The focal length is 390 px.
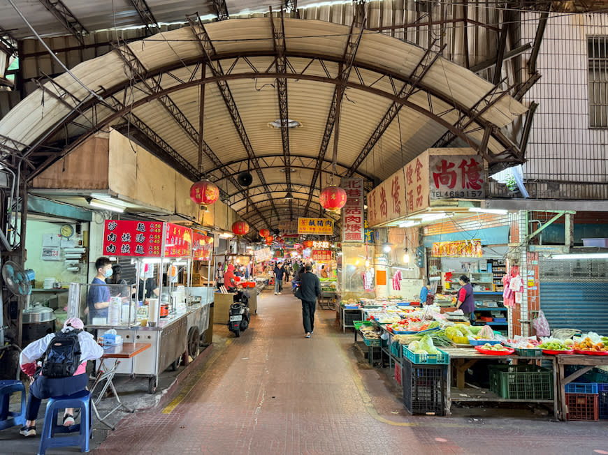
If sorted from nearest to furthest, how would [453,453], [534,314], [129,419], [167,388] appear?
[453,453] < [129,419] < [167,388] < [534,314]

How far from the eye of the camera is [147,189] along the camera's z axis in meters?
8.48

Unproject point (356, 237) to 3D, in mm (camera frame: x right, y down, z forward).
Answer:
(1737, 338, 12883)

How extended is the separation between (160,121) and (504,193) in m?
8.60

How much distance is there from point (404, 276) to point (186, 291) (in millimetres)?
8059

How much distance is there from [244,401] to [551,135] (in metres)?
7.50

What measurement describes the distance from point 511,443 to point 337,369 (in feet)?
11.7

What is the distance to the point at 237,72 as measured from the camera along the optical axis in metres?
8.64

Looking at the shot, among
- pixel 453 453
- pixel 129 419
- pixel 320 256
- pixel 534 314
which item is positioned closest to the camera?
pixel 453 453

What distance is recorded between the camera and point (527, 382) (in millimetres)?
5363

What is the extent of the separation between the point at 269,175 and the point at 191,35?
40.4 ft

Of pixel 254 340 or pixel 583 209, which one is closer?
pixel 583 209

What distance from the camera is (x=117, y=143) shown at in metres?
7.23

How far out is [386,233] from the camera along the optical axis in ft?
45.9

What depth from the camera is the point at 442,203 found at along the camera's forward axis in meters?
7.00

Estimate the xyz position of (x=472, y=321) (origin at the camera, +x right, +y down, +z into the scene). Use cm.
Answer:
(435, 242, 995)

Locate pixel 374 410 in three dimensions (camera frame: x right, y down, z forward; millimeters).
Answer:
(996, 2601, 5477)

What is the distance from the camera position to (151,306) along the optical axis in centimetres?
618

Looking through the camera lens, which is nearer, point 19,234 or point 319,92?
point 19,234

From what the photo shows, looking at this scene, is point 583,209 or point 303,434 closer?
point 303,434

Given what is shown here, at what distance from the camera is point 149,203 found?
336 inches

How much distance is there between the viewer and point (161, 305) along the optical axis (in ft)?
21.5

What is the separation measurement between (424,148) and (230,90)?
220 inches
